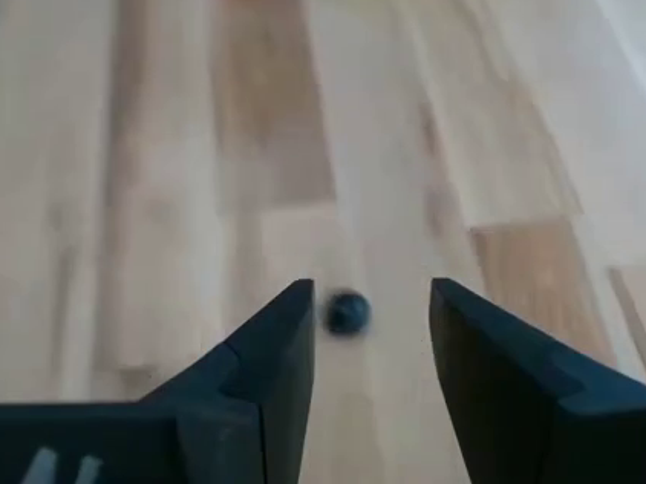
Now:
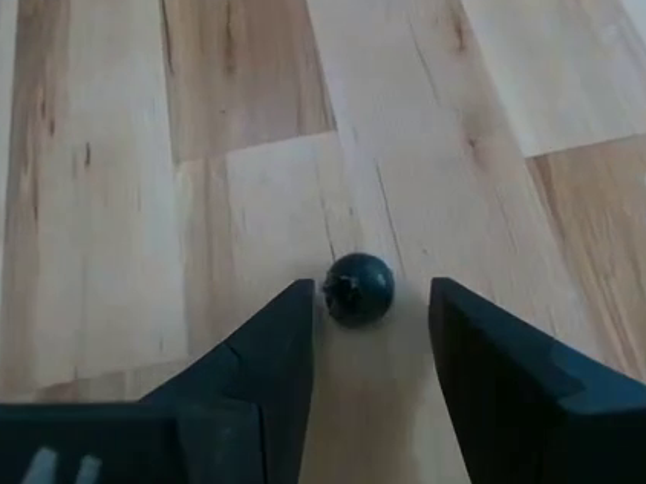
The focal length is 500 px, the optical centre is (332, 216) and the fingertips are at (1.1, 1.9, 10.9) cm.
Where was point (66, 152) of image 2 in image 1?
[140, 200]
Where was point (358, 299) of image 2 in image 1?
[347, 321]
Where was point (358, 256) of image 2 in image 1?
[349, 296]
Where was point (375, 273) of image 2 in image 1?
[359, 306]
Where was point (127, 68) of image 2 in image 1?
[186, 139]
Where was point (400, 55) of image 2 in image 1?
[385, 146]
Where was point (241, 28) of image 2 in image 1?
[271, 115]
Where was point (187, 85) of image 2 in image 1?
[230, 156]
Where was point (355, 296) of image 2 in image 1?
[344, 318]
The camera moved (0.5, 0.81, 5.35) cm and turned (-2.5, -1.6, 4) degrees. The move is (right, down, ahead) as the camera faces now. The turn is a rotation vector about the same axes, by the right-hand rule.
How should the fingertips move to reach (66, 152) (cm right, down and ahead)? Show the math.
In image 1: (140, 200)
Lens distortion: small
Without the rotation = (140, 200) rotated by (2.5, 1.6, -4) degrees = (154, 191)
Parallax in x = 154 - 66 = 88 px
Pixels from centre = 154 - 332 = -178 px
Depth = (focal length * move right - pixels from centre * move ahead) / parallax = (500 * 0.5 - (-178) * 5.35) / 88 = (250 - (-952.3)) / 88 = 1202.3 / 88 = 13.7 cm
Right of the camera = (x - centre x) * depth / focal length = (66 - 332) * 13.7 / 500 = -7.3 cm
Down from the camera = (y - centre y) * depth / focal length = (152 - 216) * 13.7 / 500 = -1.8 cm
From the fingertips = (right, down, depth) - fingertips = (-7.3, -1.8, 13.7) - (1.1, 1.9, 10.9) = (-8.4, -3.7, 2.8) cm
If I closed now, would that point be between the fingertips? no
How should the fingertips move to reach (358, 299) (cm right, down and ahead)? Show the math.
In image 1: (347, 321)
Lens distortion: small
Without the rotation = (347, 321) rotated by (2.5, 1.6, -4) degrees = (367, 297)
Parallax in x = 367 - 358 = 9 px, too small to triangulate
Estimated depth ≈ 10.6 cm
Right of the camera = (x - centre x) * depth / focal length = (358 - 332) * 10.6 / 500 = 0.6 cm
Down from the camera = (y - centre y) * depth / focal length = (299 - 216) * 10.6 / 500 = 1.8 cm
From the fingertips = (right, down, depth) - fingertips = (0.6, 1.8, 10.6) - (1.1, 1.9, 10.9) = (-0.5, -0.1, -0.3) cm
If I closed now, would that point be between the fingertips? yes
